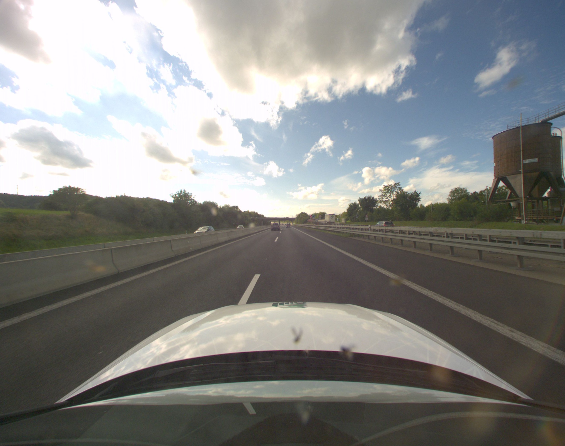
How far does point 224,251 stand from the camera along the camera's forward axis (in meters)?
12.1

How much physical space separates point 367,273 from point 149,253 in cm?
837

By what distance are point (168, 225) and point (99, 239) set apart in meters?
19.2

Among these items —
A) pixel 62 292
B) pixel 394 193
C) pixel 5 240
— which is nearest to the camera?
pixel 62 292

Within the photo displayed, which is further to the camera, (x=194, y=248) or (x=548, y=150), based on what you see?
(x=548, y=150)

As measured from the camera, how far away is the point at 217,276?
6.33 meters

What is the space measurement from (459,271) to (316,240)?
11795 millimetres

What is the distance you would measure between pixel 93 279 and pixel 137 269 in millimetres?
1492

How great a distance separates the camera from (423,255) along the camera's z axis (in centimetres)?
945

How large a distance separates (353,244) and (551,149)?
41.0 meters

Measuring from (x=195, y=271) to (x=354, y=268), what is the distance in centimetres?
520

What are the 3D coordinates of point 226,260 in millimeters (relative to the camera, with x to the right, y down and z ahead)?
(-2572, 1625, 9023)

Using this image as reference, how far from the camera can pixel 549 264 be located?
23.6 ft

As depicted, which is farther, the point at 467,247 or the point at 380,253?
the point at 380,253

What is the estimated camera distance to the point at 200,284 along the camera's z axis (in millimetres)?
5408

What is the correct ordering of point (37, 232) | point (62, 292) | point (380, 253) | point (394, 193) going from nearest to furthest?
1. point (62, 292)
2. point (380, 253)
3. point (37, 232)
4. point (394, 193)

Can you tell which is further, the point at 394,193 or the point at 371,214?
the point at 371,214

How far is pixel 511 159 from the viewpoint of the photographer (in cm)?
3362

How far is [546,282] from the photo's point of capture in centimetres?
514

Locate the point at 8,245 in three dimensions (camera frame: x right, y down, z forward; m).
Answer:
(-24.48, 2.06, 18.64)

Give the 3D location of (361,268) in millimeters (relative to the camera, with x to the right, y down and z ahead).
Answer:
(2505, 1519, 7017)

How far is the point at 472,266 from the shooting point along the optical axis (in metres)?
6.99

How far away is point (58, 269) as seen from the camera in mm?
5175
